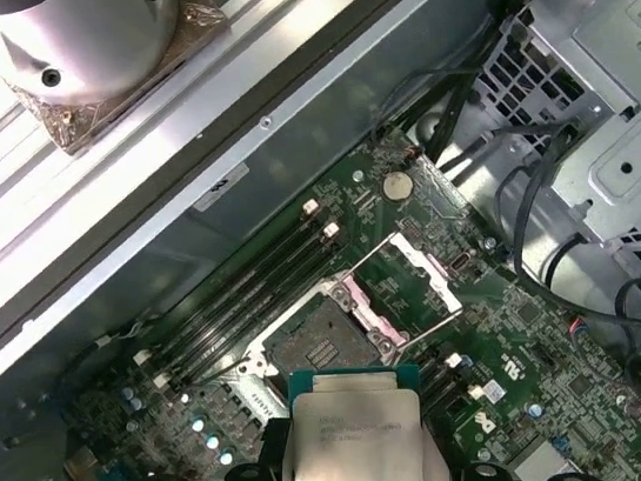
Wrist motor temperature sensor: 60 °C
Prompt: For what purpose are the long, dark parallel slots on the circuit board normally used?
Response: Holding memory modules

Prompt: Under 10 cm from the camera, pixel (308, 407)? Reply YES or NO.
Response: NO

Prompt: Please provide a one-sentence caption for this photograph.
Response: A processor is held above a green circuit board inside an open metal computer chassis.

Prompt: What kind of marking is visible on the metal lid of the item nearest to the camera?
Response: Faint lines of printed or engraved text

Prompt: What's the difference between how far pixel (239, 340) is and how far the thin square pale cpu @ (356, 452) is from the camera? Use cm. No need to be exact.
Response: About 16 cm further away.

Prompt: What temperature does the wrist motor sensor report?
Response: 60 °C

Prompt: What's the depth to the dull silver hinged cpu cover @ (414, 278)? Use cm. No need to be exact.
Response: The dull silver hinged cpu cover @ (414, 278) sits about 31 cm away.

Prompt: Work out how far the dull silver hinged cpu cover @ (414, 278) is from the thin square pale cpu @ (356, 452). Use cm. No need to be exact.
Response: My estimate is 18 cm.

